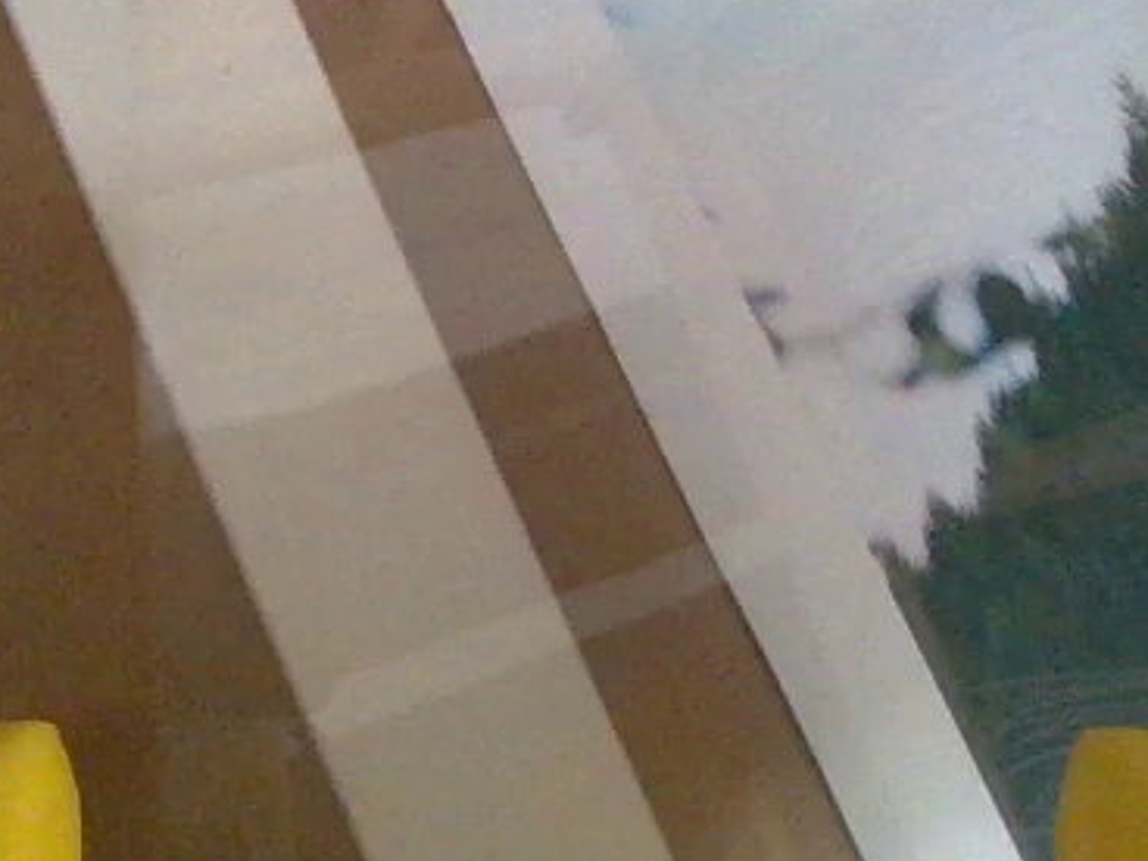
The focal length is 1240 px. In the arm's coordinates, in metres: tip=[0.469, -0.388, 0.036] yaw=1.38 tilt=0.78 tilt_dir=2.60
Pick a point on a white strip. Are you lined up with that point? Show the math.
White strip: pixel (503, 822)
Spot straight below the gripper: (493, 768)
Error right in the picture ≈ 0.001 m
Error up in the picture ≈ -0.004 m
Picture right, in the arm's axes = (cos(yaw), sin(yaw)) = (cos(1.38), sin(1.38)) = (0.190, 0.982)
Picture up, in the arm's axes = (-sin(yaw), cos(yaw)) = (-0.982, 0.190)
Move = error right × picture right + error up × picture up = 0.001 × (0.190, 0.982) + (-0.004) × (-0.982, 0.190) = (0.004, 0.000) m
Goal = tip + move = (0.469, -0.388) + (0.004, 0.000) = (0.473, -0.388) m
Distance to move = √(0.004² + 0.000²) = 0.004 m
Lined up (within 0.02 m)? 0.004 < 0.02, so yes
